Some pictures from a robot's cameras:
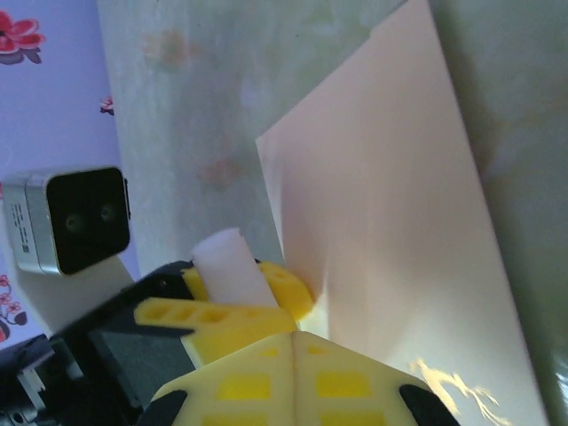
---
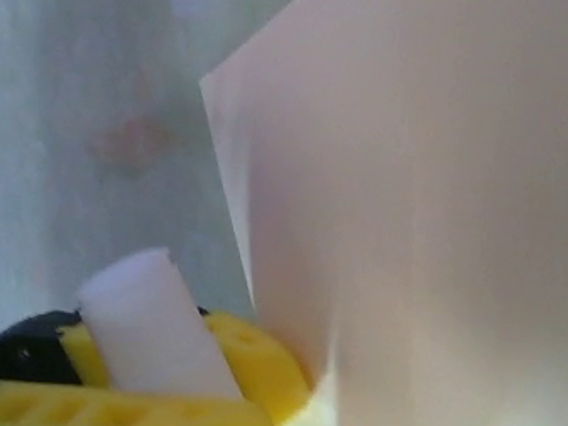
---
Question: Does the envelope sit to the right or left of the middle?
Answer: right

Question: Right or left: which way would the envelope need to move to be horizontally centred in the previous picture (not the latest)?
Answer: left

